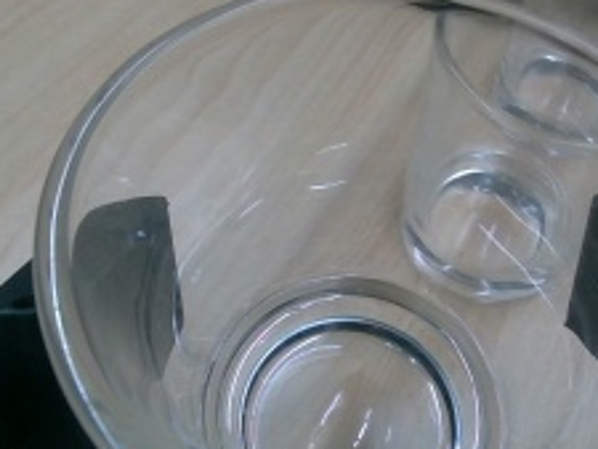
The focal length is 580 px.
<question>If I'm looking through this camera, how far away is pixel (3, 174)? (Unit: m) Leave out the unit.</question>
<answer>0.228</answer>
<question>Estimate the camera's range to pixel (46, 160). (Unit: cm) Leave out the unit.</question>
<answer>23.2</answer>
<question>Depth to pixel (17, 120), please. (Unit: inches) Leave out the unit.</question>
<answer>9.6</answer>
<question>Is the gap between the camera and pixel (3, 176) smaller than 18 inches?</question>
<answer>Yes</answer>
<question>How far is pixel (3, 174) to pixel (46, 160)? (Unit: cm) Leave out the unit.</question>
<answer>1.6</answer>
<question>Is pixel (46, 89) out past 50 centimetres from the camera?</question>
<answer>No</answer>
